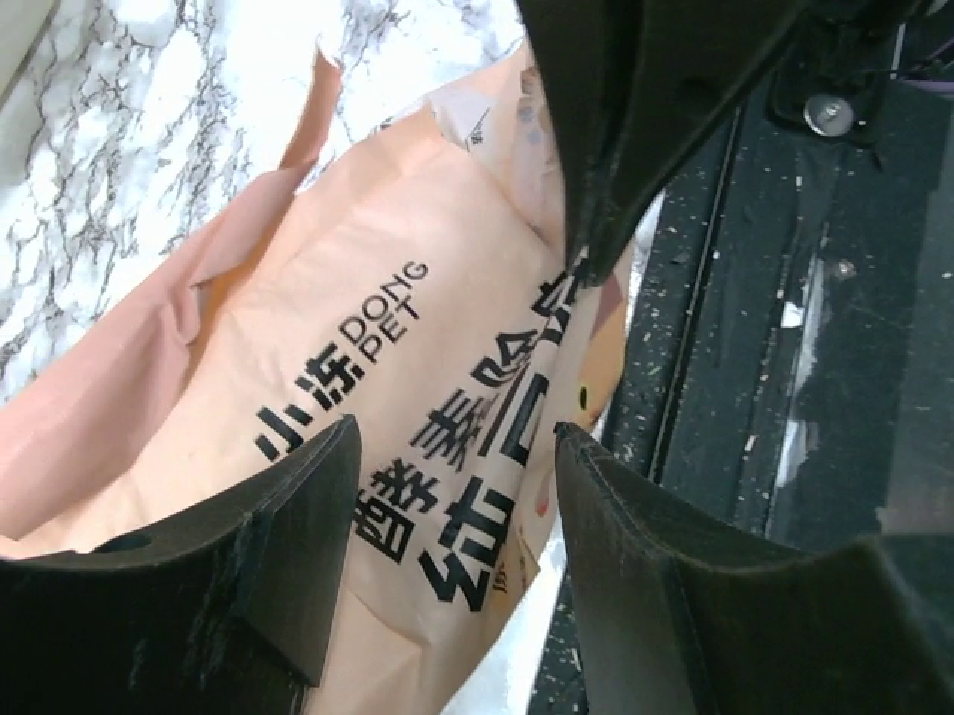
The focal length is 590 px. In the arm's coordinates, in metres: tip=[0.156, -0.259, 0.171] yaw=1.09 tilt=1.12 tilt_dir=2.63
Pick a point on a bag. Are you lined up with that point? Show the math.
Bag: pixel (398, 297)
Where the gripper would land, going straight down: (456, 438)
Gap right in the picture ≈ -0.016 m
Gap up in the picture ≈ 0.039 m
Picture right, in the arm's axes = (cos(yaw), sin(yaw)) = (cos(1.09), sin(1.09)) = (0.462, 0.887)
Picture up, in the arm's axes = (-sin(yaw), cos(yaw)) = (-0.887, 0.462)
Move = gap right × picture right + gap up × picture up = -0.016 × (0.462, 0.887) + 0.039 × (-0.887, 0.462) = (-0.042, 0.004) m
New position = tip + move = (0.156, -0.259) + (-0.042, 0.004) = (0.114, -0.255) m
Distance to move = √((-0.042)² + 0.004²) = 0.042 m
Lined up (within 0.02 m)? 0.042 ≥ 0.02, so no
